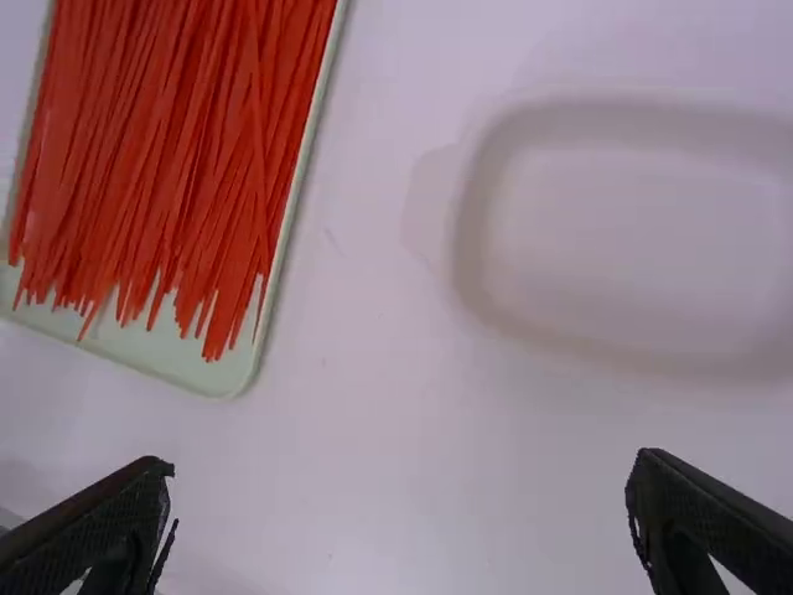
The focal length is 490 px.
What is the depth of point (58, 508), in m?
0.071
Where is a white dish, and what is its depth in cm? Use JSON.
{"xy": [621, 234], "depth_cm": 27.1}
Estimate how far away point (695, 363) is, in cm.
25.8
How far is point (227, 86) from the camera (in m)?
0.339
